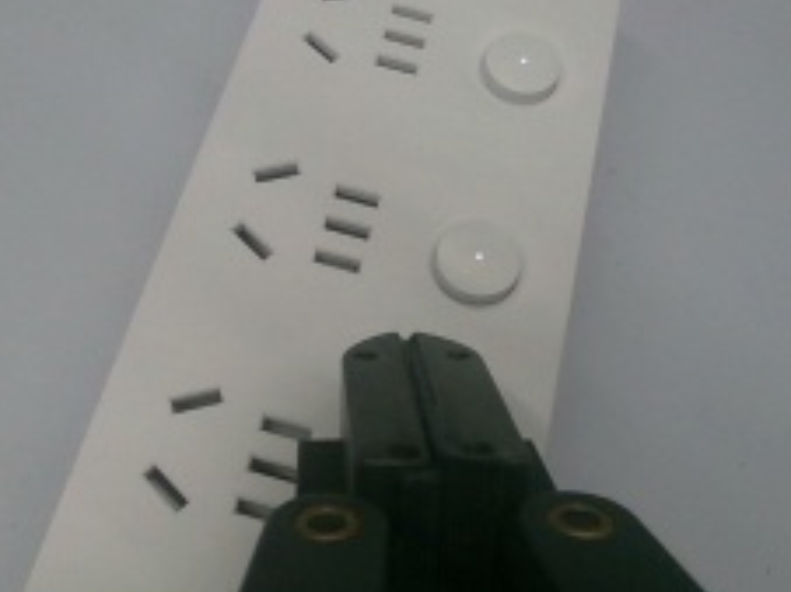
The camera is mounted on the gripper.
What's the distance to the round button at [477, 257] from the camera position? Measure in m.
0.12
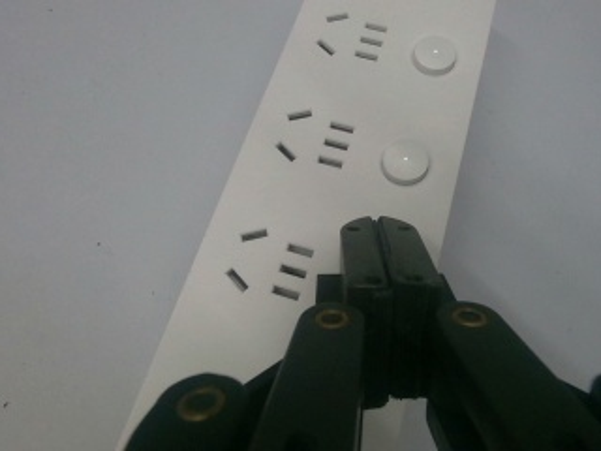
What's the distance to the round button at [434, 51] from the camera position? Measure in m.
0.12
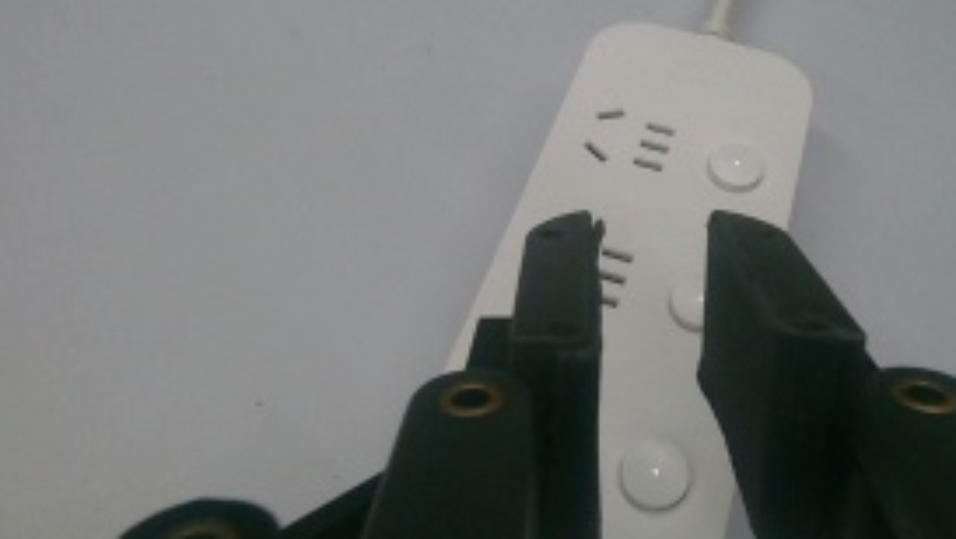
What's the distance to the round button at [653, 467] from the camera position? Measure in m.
0.15
